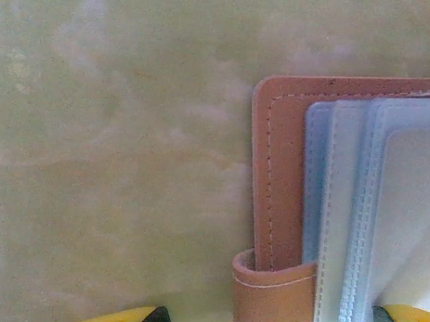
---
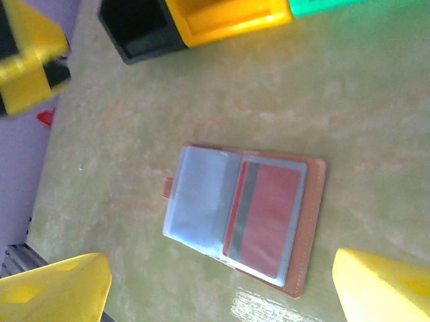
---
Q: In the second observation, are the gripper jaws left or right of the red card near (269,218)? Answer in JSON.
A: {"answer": "left"}
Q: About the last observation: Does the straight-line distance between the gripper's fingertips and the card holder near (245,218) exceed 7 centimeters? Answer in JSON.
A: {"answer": true}
